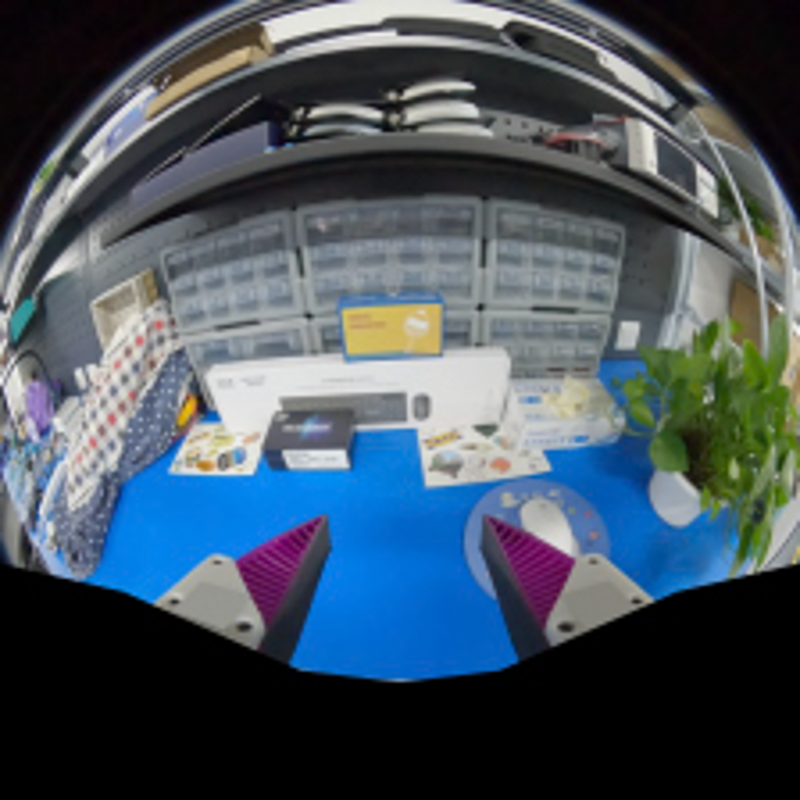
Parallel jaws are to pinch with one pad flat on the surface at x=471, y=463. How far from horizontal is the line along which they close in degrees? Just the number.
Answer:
89
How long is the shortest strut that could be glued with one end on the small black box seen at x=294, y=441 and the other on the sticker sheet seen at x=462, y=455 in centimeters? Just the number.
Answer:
11
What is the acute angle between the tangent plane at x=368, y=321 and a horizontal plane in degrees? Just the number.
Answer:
88
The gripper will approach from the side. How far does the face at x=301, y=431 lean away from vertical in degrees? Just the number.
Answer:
87
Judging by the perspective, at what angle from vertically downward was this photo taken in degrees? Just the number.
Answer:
53
